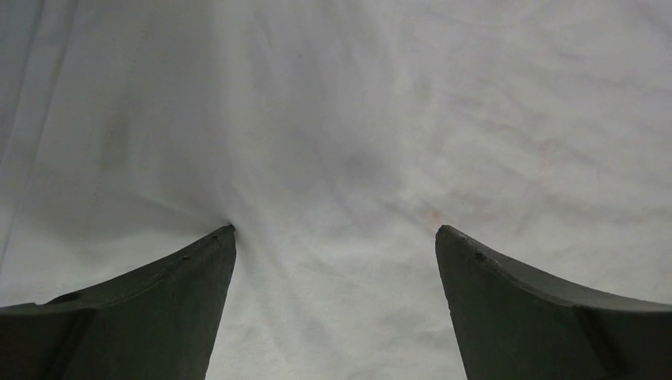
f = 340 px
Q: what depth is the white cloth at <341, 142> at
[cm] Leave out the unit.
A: 15.7
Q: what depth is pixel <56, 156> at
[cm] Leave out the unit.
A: 12.6
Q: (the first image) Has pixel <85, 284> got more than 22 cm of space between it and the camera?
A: No.
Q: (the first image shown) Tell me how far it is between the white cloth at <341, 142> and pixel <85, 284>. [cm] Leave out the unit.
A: 12.6
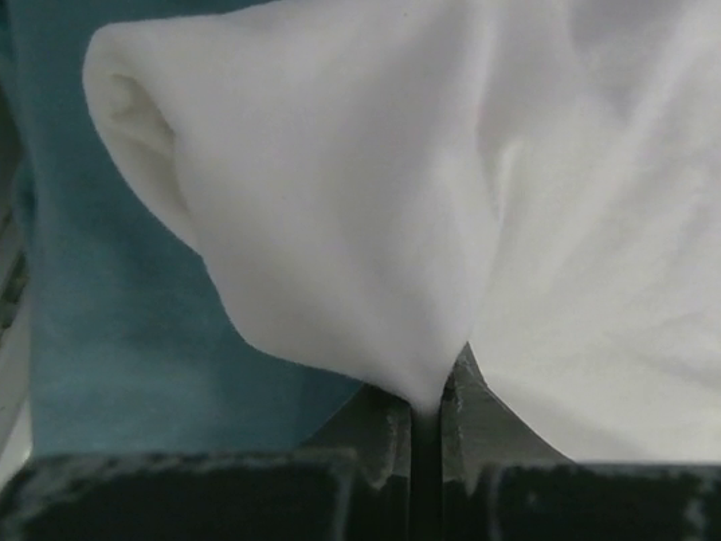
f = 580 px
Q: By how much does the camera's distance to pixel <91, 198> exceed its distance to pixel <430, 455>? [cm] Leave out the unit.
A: 10.4
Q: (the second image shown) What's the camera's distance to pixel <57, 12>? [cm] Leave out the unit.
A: 17.9
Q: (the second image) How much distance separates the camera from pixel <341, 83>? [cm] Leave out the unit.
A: 12.9
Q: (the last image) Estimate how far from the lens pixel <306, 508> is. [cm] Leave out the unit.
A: 3.4
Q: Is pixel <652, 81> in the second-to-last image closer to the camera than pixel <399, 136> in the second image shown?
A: No.
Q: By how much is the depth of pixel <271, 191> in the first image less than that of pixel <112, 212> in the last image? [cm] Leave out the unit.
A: 3.9
